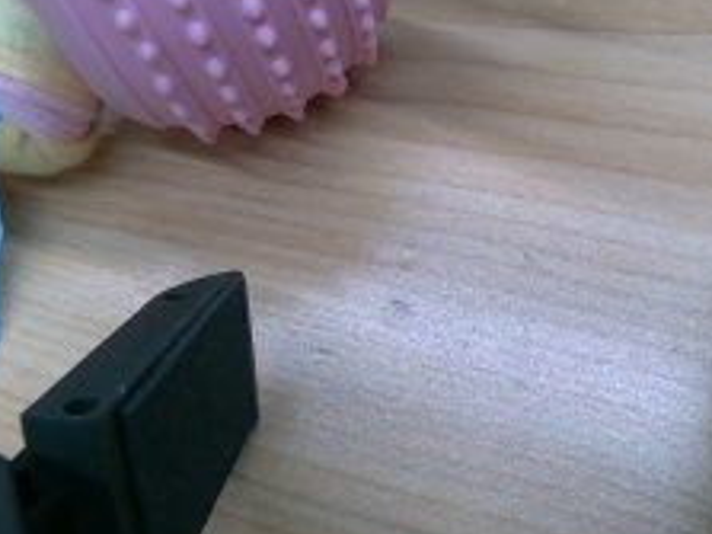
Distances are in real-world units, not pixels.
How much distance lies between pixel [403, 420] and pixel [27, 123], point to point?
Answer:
7.1 cm
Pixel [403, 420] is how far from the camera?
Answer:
10.1 cm
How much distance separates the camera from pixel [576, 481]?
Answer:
9.3 cm
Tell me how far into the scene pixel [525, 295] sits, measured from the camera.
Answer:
10.8 cm
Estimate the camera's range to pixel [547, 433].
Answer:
9.7 cm
